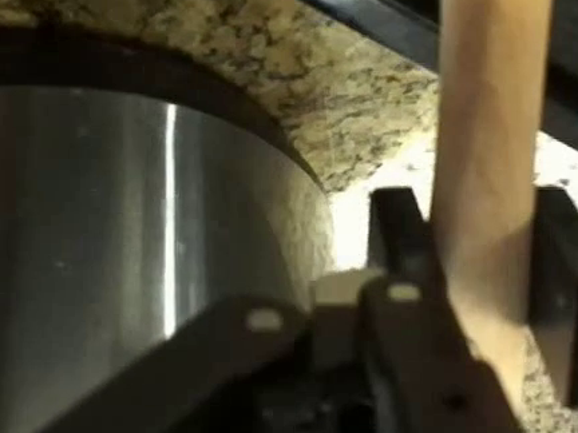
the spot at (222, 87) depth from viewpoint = 38.3 centimeters
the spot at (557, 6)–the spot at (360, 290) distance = 19.9 centimeters
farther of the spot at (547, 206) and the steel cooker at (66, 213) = the steel cooker at (66, 213)
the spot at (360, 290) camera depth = 13.0 centimeters
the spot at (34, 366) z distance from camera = 28.2 centimeters
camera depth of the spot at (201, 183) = 33.6 centimeters
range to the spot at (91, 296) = 29.9 centimeters
